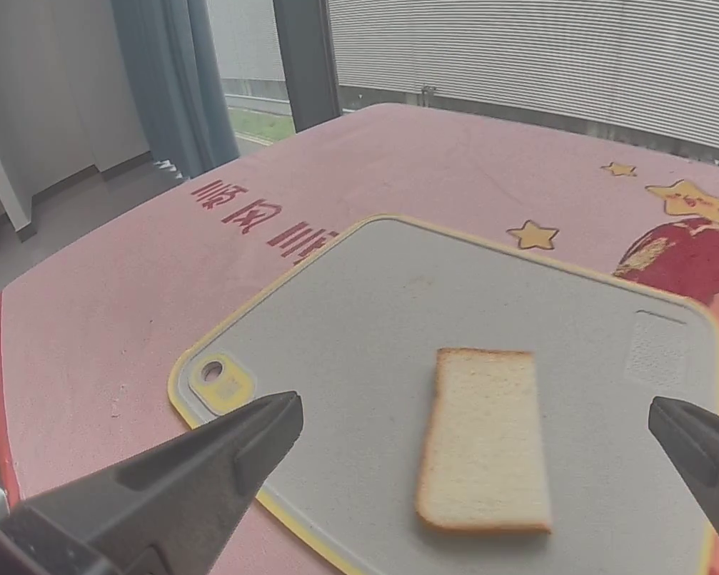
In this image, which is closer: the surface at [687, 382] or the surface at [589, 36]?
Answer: The surface at [687, 382].
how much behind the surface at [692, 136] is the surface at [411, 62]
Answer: 46.1 cm.
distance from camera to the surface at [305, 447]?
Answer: 16.6 cm.
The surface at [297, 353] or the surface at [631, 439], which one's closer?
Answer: The surface at [631, 439].
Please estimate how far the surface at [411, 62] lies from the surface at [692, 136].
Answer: 82.4 cm.
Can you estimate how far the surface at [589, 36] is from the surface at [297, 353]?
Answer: 86.5 cm.
